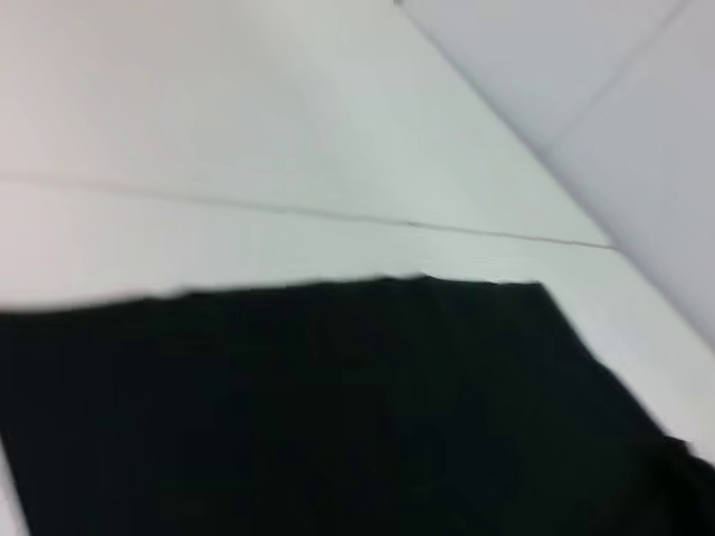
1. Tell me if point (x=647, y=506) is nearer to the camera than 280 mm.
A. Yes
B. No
B.
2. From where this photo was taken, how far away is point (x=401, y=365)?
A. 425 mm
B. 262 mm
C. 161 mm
A.
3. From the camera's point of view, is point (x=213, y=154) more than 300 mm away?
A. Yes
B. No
A.
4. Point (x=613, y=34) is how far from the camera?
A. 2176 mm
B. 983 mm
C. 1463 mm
B.
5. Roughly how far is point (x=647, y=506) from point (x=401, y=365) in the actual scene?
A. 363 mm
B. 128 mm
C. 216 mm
C.
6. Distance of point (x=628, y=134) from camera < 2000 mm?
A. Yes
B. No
A.
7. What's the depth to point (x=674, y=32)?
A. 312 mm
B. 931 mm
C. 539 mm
B.
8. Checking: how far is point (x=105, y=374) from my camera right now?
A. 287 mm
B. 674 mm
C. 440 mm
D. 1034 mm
A.
